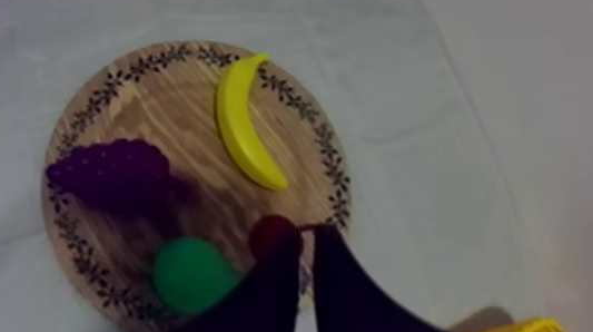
Which is further off, the spot at 529,159 or the spot at 81,6?
the spot at 529,159
which one closer to camera, the spot at 567,329 or the spot at 132,289?
the spot at 132,289
Say which is more distant from the camera: the spot at 165,290 or the banana at 244,123.
the banana at 244,123
Not the pixel distance, the real one: how far is the spot at 529,159 from the banana at 244,123? Roughly is fine.
38 centimeters
distance camera the spot at 46,83
Roughly is fine.
38 centimeters
